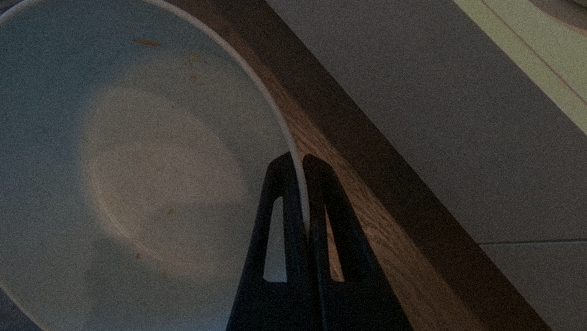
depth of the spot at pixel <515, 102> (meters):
0.348
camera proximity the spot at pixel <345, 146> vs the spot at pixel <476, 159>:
spot at pixel <476, 159>
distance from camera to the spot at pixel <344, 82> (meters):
0.620
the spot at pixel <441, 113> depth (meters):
0.450
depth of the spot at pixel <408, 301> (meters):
0.668
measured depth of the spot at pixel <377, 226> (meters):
0.696
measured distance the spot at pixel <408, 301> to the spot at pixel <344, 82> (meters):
0.400
